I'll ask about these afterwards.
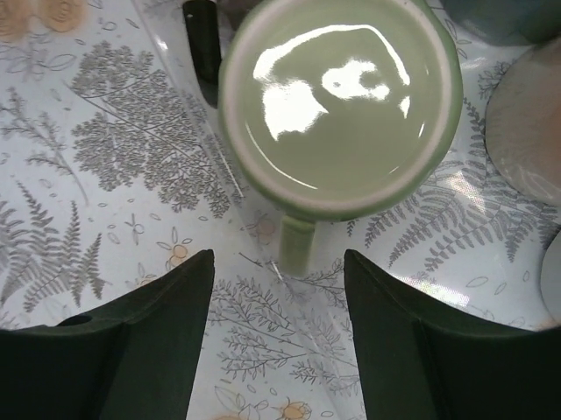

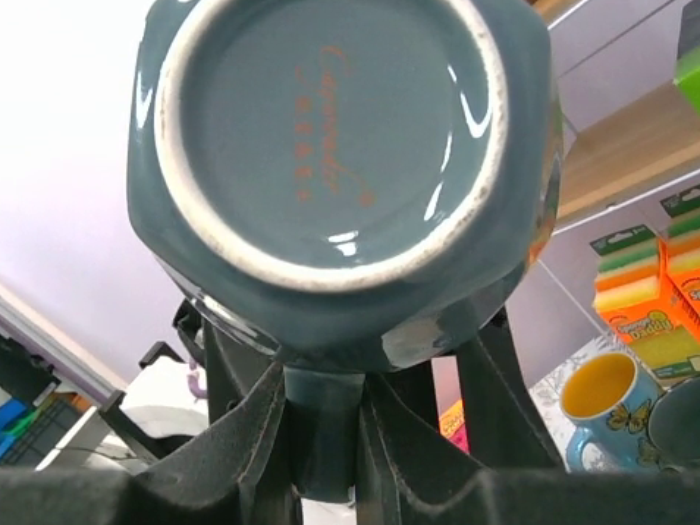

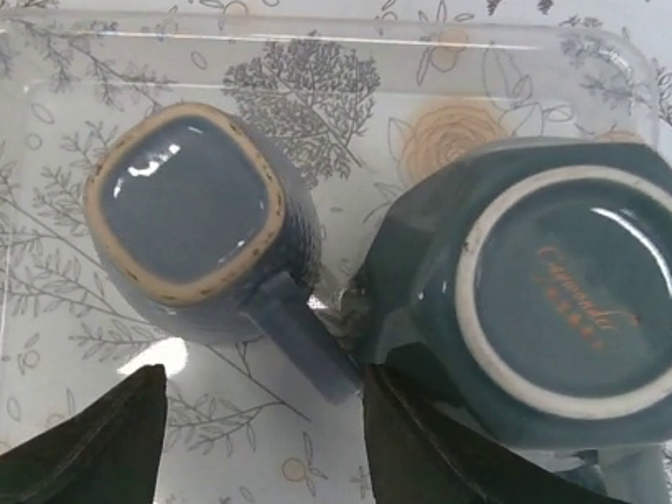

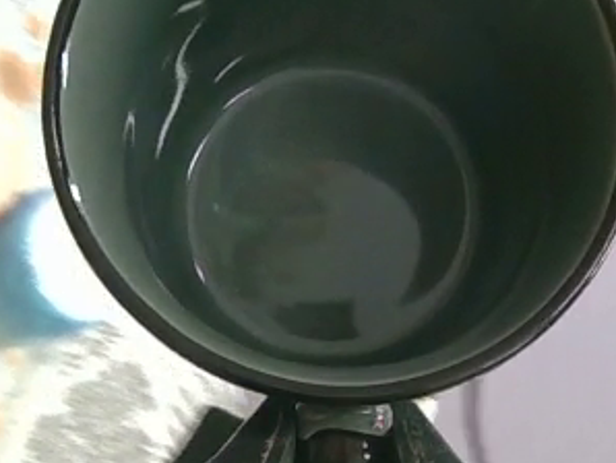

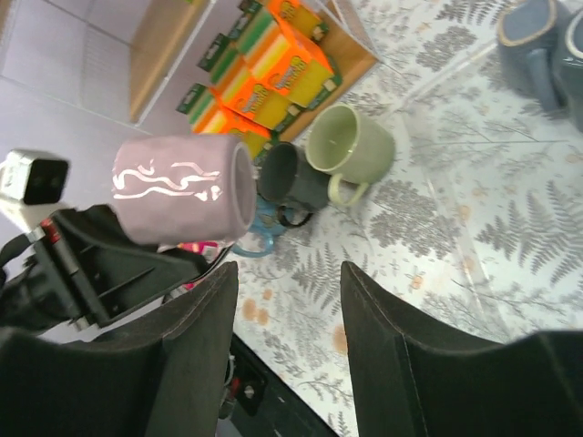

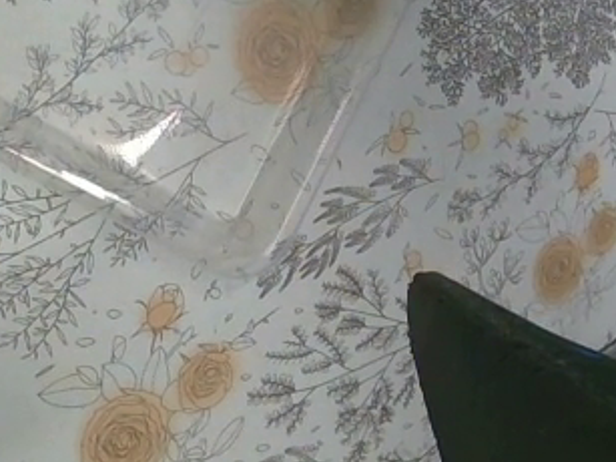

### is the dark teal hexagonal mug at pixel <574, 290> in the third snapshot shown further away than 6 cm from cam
Yes.

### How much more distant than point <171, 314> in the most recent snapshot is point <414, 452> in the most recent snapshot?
Taking point <171, 314> in the most recent snapshot as the reference, point <414, 452> in the most recent snapshot is farther away by 9.9 cm.

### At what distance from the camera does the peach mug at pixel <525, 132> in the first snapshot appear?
The peach mug at pixel <525, 132> in the first snapshot has a depth from the camera of 14.5 cm.

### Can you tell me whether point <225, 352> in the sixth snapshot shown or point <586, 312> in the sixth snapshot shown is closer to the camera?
Out of point <225, 352> in the sixth snapshot shown and point <586, 312> in the sixth snapshot shown, closest to the camera is point <225, 352> in the sixth snapshot shown.

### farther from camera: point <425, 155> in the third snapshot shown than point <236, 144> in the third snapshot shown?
Yes.

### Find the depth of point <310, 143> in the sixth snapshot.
The depth of point <310, 143> in the sixth snapshot is 34.5 cm.

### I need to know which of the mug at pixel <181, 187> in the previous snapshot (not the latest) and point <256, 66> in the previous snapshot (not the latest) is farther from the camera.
Ranking the mug at pixel <181, 187> in the previous snapshot (not the latest) and point <256, 66> in the previous snapshot (not the latest) by depth, the farther comes out as point <256, 66> in the previous snapshot (not the latest).

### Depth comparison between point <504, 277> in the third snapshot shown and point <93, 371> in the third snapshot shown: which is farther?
Ranking point <504, 277> in the third snapshot shown and point <93, 371> in the third snapshot shown by depth, the farther comes out as point <93, 371> in the third snapshot shown.

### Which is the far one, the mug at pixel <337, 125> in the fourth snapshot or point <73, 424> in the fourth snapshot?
Of the mug at pixel <337, 125> in the fourth snapshot and point <73, 424> in the fourth snapshot, the one sitting further away is point <73, 424> in the fourth snapshot.

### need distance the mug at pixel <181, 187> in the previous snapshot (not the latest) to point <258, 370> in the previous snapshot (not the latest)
Between the mug at pixel <181, 187> in the previous snapshot (not the latest) and point <258, 370> in the previous snapshot (not the latest), the distance is 43.8 cm.

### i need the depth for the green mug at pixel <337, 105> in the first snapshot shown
The z-distance from the camera to the green mug at pixel <337, 105> in the first snapshot shown is 10.8 cm.

